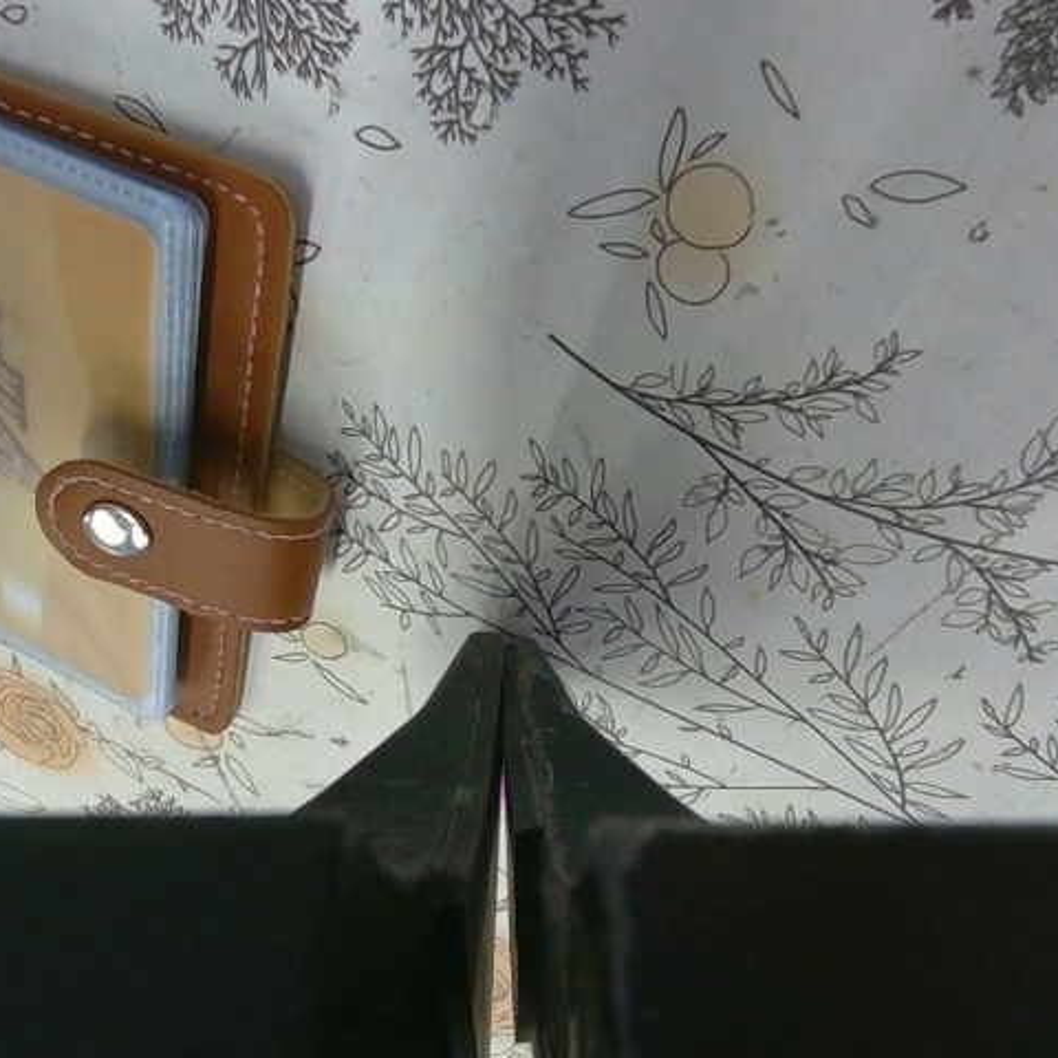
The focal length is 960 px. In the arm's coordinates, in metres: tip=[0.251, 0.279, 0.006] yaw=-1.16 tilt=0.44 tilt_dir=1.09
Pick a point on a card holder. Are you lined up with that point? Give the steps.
Card holder: pixel (199, 549)
Spot straight below the gripper: (509, 646)
Offset right in the picture ≈ -0.038 m
Offset up in the picture ≈ 0.024 m
Picture right, in the arm's axes = (cos(yaw), sin(yaw)) = (cos(-1.16), sin(-1.16)) = (0.399, -0.917)
Picture up, in the arm's axes = (-sin(yaw), cos(yaw)) = (0.917, 0.399)
Move = offset right * picture right + offset up * picture up = -0.038 * (0.399, -0.917) + 0.024 * (0.917, 0.399) = (0.007, 0.044) m
New position = tip + move = (0.251, 0.279) + (0.007, 0.044) = (0.258, 0.323) m
Distance to move = sqrt(0.007^2 + 0.044^2) = 0.045 m
Lined up (within 0.02 m)? 0.045 >= 0.02, so no
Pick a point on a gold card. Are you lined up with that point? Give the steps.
Gold card: pixel (3, 274)
Spot straight below the gripper: (509, 646)
Offset right in the picture ≈ -0.068 m
Offset up in the picture ≈ 0.058 m
Picture right, in the arm's axes = (cos(yaw), sin(yaw)) = (cos(-1.16), sin(-1.16)) = (0.399, -0.917)
Picture up, in the arm's axes = (-sin(yaw), cos(yaw)) = (0.917, 0.399)
Move = offset right * picture right + offset up * picture up = -0.068 * (0.399, -0.917) + 0.058 * (0.917, 0.399) = (0.026, 0.085) m
New position = tip + move = (0.251, 0.279) + (0.026, 0.085) = (0.277, 0.364) m
Distance to move = sqrt(0.026^2 + 0.085^2) = 0.089 m
Lined up (within 0.02 m)? 0.089 >= 0.02, so no
